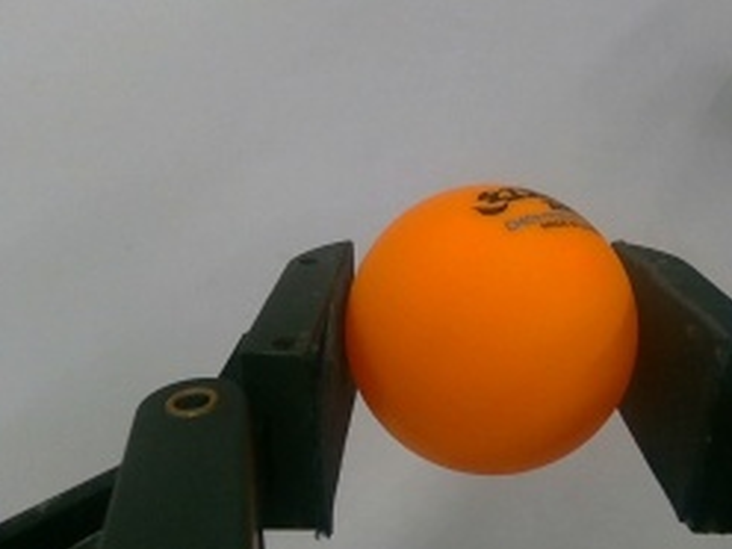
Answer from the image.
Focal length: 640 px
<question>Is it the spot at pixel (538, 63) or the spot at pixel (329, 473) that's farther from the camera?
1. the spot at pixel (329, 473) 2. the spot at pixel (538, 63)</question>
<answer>2</answer>
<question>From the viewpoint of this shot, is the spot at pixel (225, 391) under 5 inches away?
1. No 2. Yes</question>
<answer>2</answer>
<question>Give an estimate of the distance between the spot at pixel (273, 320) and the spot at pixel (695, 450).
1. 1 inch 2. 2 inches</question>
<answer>2</answer>
